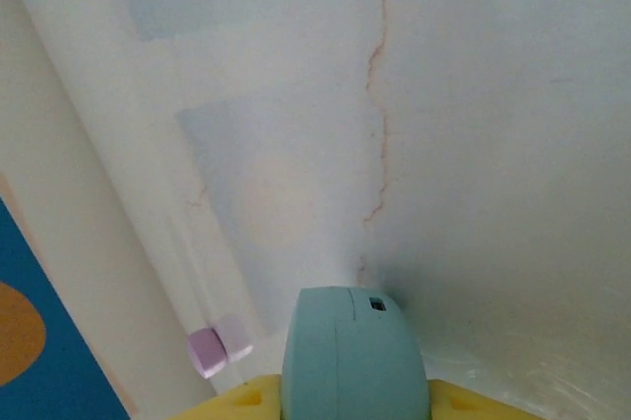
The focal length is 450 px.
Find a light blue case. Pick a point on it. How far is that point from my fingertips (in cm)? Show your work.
Where the fingertips would meet: pixel (359, 403), depth ≈ 9.4 cm
Light blue case: pixel (353, 382), depth ≈ 7.8 cm
Ahead = object depth − fingertip depth = 7.8 − 9.4 = -1.6 cm
Right of the fingertips ≈ -0.1 cm
Down from the fingertips ≈ -0.9 cm
Total distance = √(ahead² + right² + down²) = √((-1.6)² + (-0.1)² + (-0.9)²) = 1.8 cm
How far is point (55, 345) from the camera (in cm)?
64.1
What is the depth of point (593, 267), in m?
0.064
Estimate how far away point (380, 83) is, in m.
0.084
